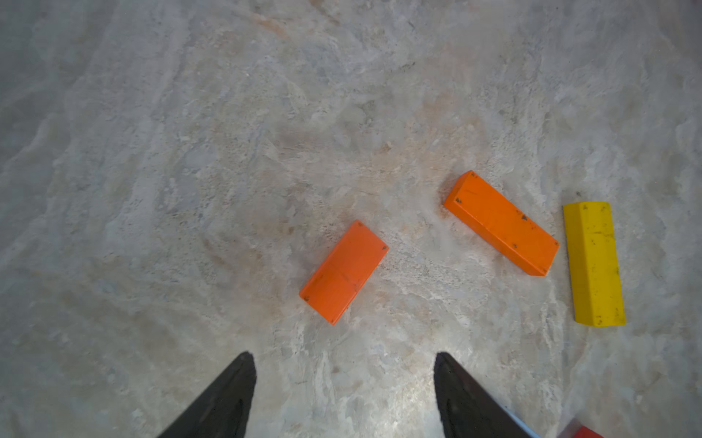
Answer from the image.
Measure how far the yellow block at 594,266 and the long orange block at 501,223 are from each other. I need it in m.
I get 0.09m.
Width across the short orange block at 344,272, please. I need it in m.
About 0.03m.
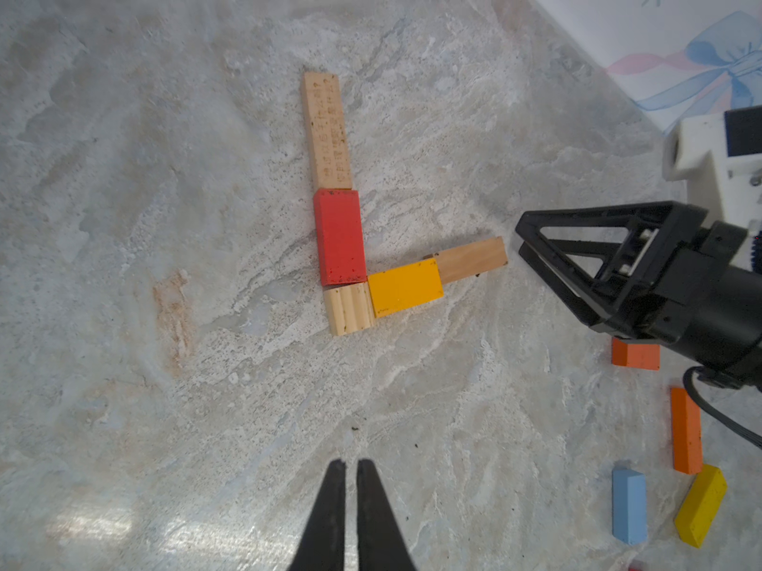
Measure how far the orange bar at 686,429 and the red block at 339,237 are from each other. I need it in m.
I get 0.46m.
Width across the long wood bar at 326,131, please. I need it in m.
About 0.03m.
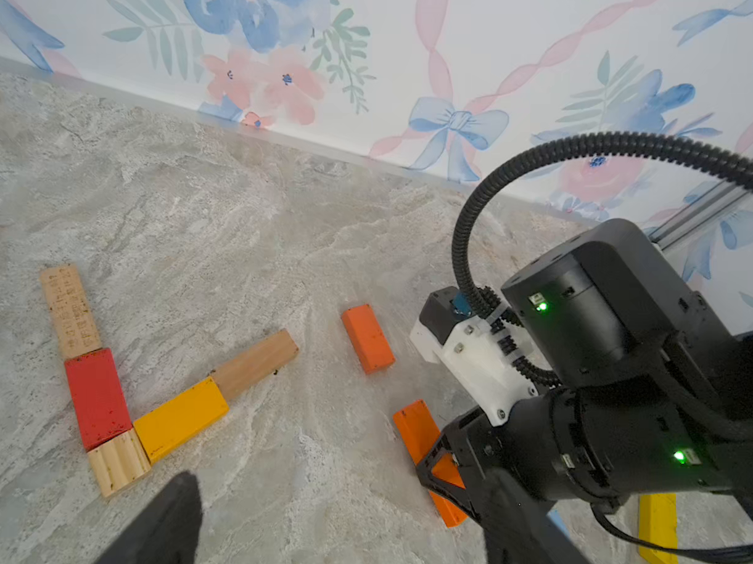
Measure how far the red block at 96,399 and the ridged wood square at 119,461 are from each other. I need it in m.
I get 0.04m.
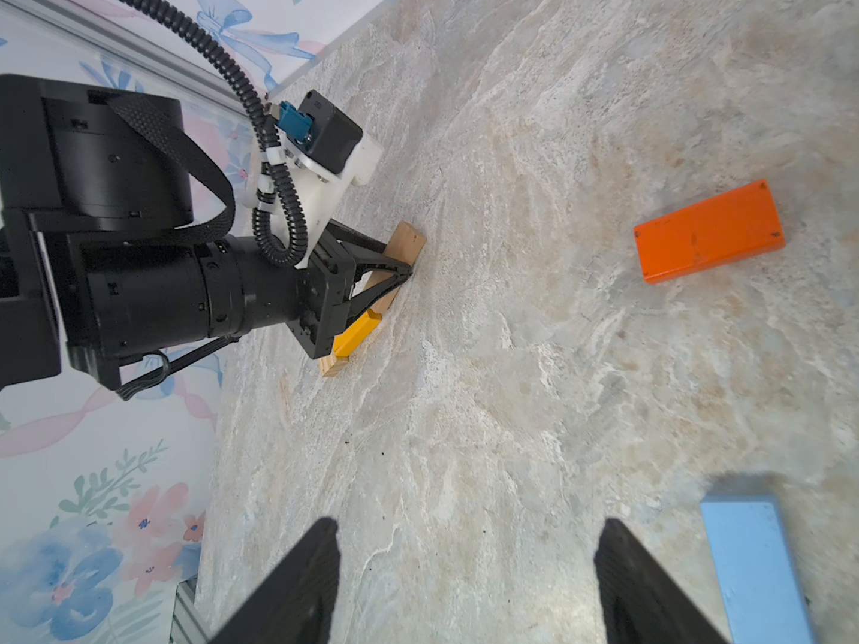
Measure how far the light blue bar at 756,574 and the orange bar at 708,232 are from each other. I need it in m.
I get 0.14m.
